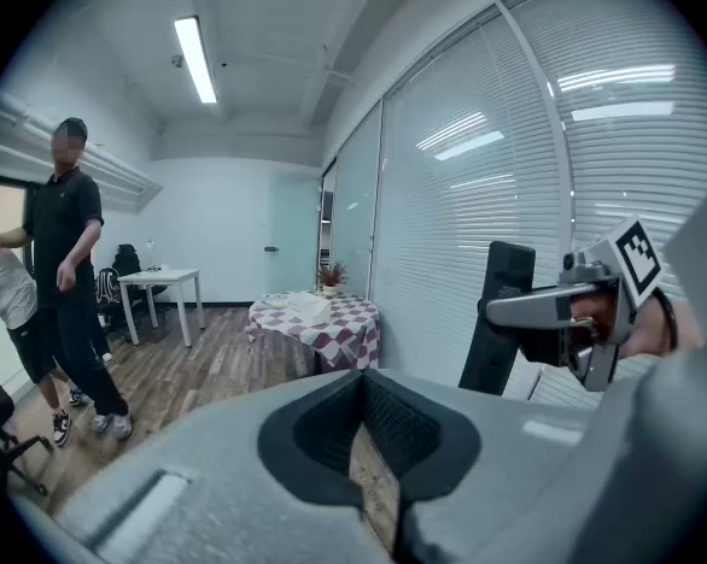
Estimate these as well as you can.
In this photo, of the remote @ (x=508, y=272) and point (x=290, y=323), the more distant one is point (x=290, y=323).
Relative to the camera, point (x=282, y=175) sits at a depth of 2774 mm.
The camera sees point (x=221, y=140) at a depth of 2246 mm.
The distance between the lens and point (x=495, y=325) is 144 mm.
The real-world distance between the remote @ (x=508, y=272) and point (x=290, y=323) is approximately 869 mm.
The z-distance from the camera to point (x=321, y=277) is 1382 mm.
